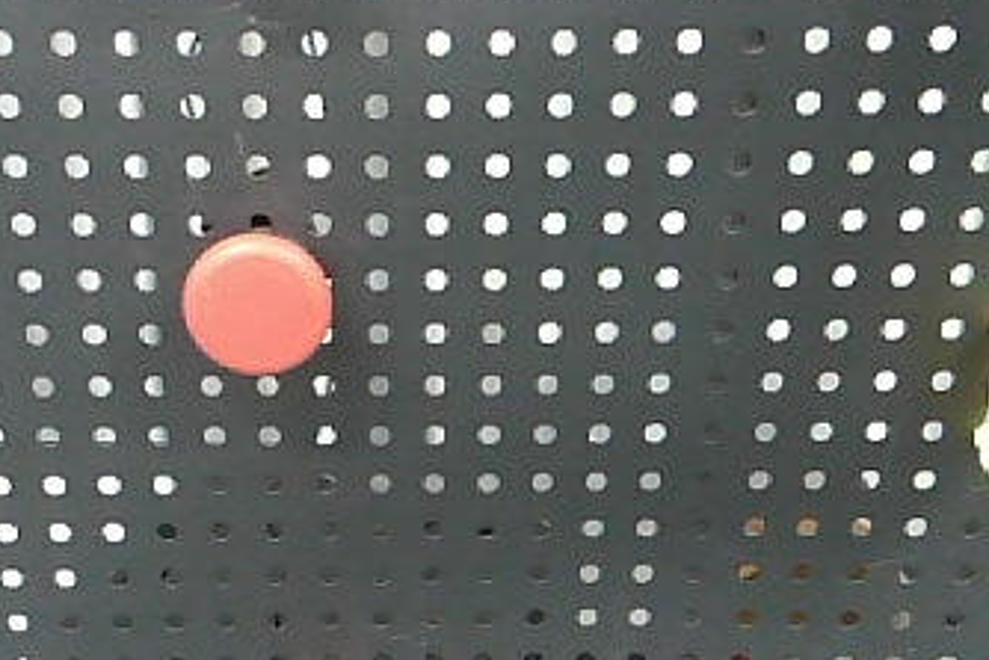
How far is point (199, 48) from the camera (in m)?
0.369
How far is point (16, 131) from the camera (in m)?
0.379
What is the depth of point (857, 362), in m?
0.408
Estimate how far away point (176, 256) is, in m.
0.394
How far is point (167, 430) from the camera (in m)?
0.416
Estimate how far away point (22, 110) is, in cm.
37.6
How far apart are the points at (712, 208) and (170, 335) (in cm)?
15.1
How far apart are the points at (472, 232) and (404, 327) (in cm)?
3.3
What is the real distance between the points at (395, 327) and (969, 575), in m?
0.192
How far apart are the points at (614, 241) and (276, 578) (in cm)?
14.2
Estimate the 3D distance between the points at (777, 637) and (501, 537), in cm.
9.2
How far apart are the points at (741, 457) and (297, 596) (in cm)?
13.8
